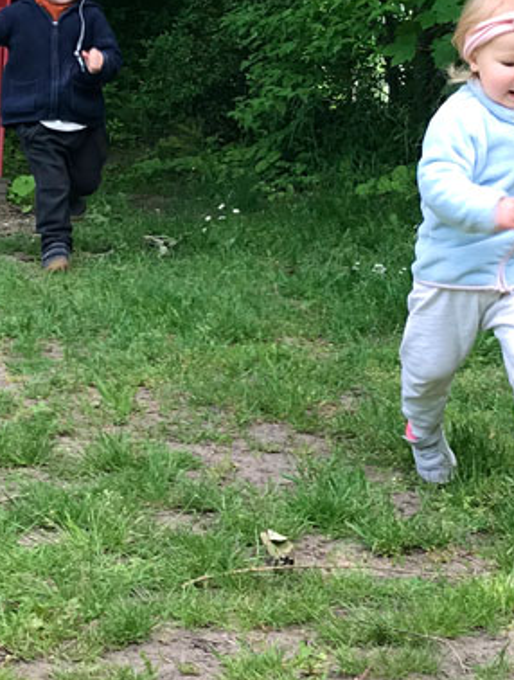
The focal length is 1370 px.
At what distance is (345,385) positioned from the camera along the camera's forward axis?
5.01m

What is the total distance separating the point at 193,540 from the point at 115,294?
285 cm

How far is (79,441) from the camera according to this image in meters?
4.28

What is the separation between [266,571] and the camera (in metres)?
3.28

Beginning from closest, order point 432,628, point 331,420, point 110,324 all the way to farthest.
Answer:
point 432,628 → point 331,420 → point 110,324

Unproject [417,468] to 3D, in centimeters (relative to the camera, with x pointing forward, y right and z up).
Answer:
(404, 47, -37)

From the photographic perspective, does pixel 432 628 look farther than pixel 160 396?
No

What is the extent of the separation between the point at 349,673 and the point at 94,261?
182 inches

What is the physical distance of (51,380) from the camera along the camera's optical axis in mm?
4863

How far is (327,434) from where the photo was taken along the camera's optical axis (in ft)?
14.8

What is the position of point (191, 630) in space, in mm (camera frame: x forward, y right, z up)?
(2978, -138, -613)

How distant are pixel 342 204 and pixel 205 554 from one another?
17.9ft

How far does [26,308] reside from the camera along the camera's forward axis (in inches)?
231

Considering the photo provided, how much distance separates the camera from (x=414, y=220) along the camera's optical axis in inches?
312

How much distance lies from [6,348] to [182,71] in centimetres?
780

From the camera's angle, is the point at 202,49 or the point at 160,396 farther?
the point at 202,49

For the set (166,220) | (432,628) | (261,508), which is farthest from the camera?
(166,220)

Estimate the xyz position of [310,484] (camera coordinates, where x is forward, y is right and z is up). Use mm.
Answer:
(3882, 150, -403)

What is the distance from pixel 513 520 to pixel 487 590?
496mm

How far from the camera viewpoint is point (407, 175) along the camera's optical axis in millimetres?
8457

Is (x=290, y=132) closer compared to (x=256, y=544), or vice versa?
(x=256, y=544)

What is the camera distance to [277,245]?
757 cm

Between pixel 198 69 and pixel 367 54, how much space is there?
11.3ft
